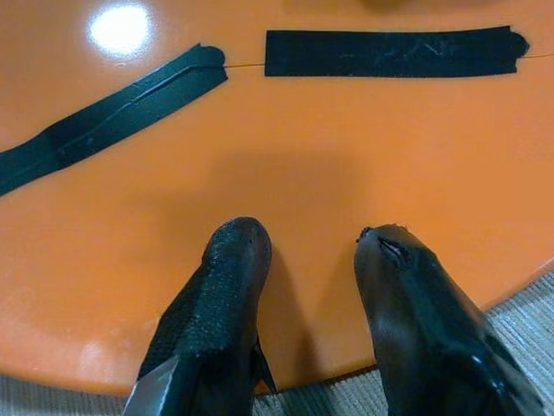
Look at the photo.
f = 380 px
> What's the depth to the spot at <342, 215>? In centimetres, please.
Close to 11.2 cm.
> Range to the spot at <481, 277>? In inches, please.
The camera is 4.1 in from the spot at <481, 277>.
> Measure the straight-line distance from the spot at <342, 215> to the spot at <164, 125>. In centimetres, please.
Estimated: 6.8 cm.
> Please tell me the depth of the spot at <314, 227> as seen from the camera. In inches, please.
About 4.4 in.
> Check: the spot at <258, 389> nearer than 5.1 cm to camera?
no
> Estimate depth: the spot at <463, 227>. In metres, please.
About 0.108 m from the camera.
